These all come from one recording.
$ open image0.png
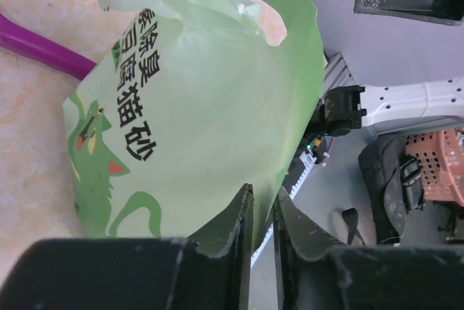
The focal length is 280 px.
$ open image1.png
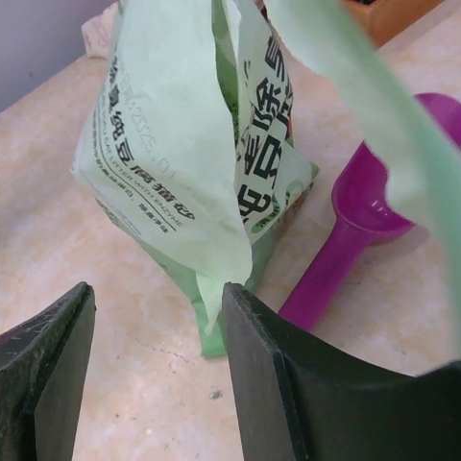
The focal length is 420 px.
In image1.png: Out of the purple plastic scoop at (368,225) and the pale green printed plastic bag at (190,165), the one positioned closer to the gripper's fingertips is the pale green printed plastic bag.
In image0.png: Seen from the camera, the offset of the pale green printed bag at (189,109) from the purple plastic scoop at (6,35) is 20.2 cm right, 8.7 cm down and 8.9 cm back.
